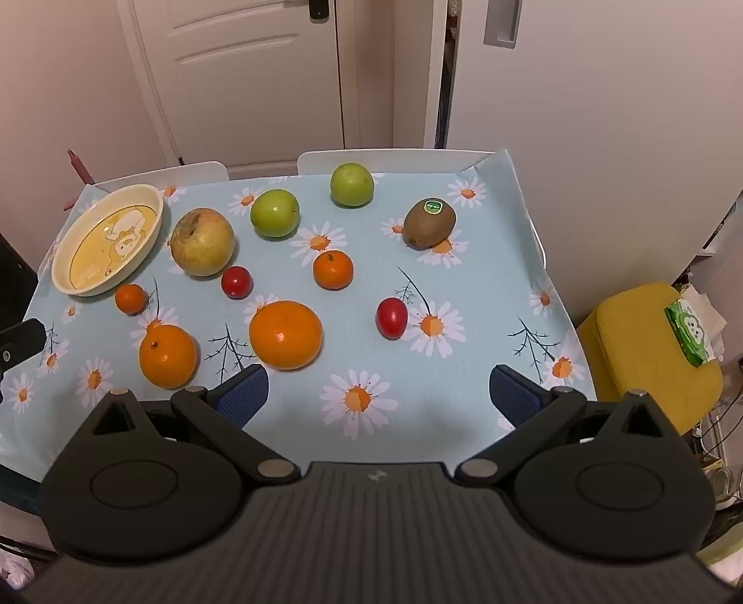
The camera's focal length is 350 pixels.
[request] Filling the blank in 'the green apple at x=274, y=213 is to the ___ of the kiwi at x=429, y=221', which word makes it false, right or left?
[reply] Right
[request] If a detector's box slid from the kiwi at x=429, y=221 onto the yellow stool at x=630, y=347 by mistake, did it slide right or left?
[reply] Right
[request] Starting at the green apple at x=274, y=213 and applying the offset to the yellow stool at x=630, y=347 twice, on which side of the yellow stool at x=630, y=347 do you land, left or right?
[reply] Right
